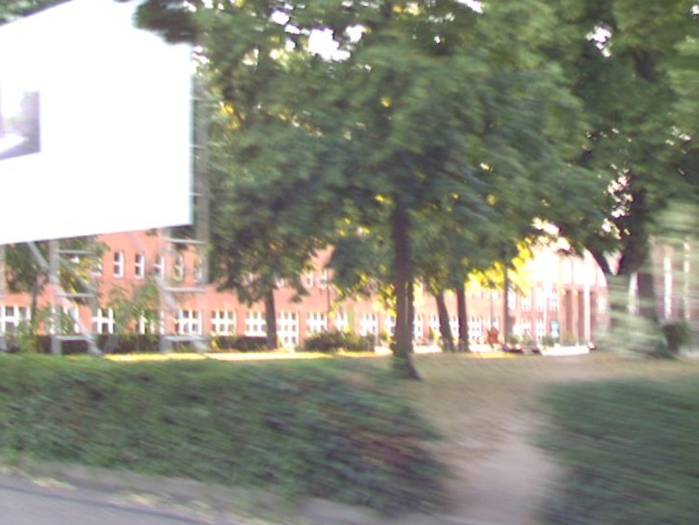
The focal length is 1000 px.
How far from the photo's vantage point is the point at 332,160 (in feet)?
56.0

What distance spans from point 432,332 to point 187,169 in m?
69.0

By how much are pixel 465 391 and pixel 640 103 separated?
1230cm

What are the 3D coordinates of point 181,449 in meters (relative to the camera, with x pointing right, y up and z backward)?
(-1.40, -1.49, -8.15)

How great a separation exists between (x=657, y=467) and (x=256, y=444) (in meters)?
3.15

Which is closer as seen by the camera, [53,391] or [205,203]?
[53,391]

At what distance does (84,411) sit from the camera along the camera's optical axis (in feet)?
29.2

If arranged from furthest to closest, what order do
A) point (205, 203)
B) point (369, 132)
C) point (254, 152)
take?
point (254, 152) > point (369, 132) > point (205, 203)

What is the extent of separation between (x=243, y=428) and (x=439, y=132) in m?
9.59

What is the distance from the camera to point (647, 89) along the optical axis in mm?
26974

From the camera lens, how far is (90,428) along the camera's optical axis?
8881 millimetres

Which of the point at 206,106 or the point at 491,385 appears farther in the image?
the point at 491,385

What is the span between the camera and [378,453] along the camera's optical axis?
6.67m

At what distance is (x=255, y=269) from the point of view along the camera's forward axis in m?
21.9

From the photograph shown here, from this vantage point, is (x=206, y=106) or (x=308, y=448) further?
(x=206, y=106)

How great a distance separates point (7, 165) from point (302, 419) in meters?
6.61

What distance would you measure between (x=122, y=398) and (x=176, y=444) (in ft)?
2.93

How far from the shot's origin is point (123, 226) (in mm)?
10600

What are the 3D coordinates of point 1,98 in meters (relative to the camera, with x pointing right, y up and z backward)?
(-4.31, 1.96, -12.21)

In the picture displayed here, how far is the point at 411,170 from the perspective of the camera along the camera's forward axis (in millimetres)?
17070

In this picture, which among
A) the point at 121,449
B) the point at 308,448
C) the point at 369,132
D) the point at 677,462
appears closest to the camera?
the point at 677,462

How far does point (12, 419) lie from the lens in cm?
967

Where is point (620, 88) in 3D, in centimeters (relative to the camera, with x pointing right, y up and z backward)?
(718, 448, -2741)
